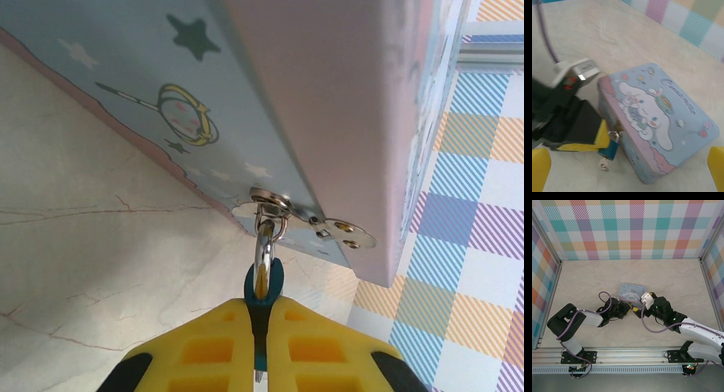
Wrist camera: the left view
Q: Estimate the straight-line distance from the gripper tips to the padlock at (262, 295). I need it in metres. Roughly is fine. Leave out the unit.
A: 0.01
